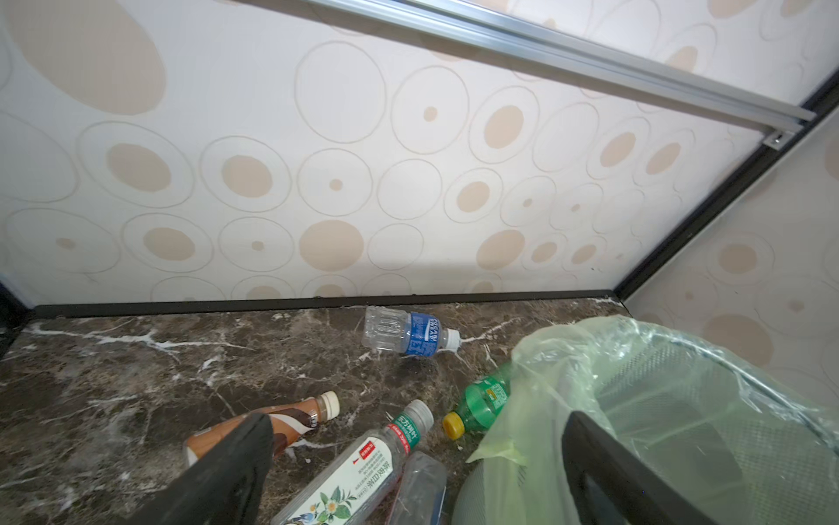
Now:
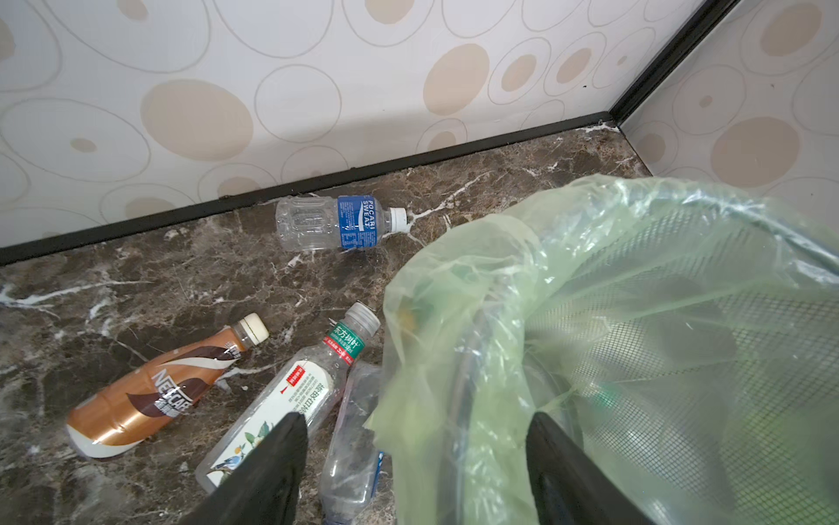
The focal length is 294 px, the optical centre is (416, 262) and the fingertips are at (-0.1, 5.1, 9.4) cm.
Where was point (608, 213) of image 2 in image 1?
[628, 336]
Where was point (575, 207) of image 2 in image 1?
[610, 327]
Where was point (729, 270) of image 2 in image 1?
[714, 398]
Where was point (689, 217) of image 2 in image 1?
[678, 353]
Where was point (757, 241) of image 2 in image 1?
[725, 376]
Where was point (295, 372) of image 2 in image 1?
[366, 446]
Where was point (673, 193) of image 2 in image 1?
[665, 334]
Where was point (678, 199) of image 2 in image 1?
[669, 338]
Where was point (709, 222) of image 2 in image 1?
[692, 357]
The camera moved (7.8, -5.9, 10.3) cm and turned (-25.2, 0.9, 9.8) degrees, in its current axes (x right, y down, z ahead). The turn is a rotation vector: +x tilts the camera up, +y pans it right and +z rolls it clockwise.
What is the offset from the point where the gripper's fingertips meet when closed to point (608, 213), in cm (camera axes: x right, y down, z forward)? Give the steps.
Match in image 1: (628, 336)
Lens distortion: small, but non-square pixels can throw off triangulation
Depth by eye: about 14.0 cm
Right of the camera = (x - centre x) * depth / focal length = (608 - 416) * 14.0 / 294 = 9.1 cm
Down from the camera = (y - centre y) * depth / focal length = (213 - 262) * 14.0 / 294 = -2.3 cm
Offset = (right, down, depth) - fingertips = (9.1, -2.3, 14.0) - (-0.1, 5.1, 9.4) = (9.2, -7.4, 4.6) cm
Between the fingers? no
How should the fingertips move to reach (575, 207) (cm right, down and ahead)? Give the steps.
Match in image 1: (610, 327)
Lens distortion: small, but non-square pixels can throw off triangulation
Depth by eye: about 13.5 cm
Right of the camera = (x - centre x) * depth / focal length = (575 - 416) * 13.5 / 294 = 7.3 cm
Down from the camera = (y - centre y) * depth / focal length = (207 - 262) * 13.5 / 294 = -2.5 cm
Offset = (right, down, depth) - fingertips = (7.3, -2.5, 13.5) - (-0.1, 5.1, 9.4) = (7.4, -7.6, 4.1) cm
Between the fingers? no
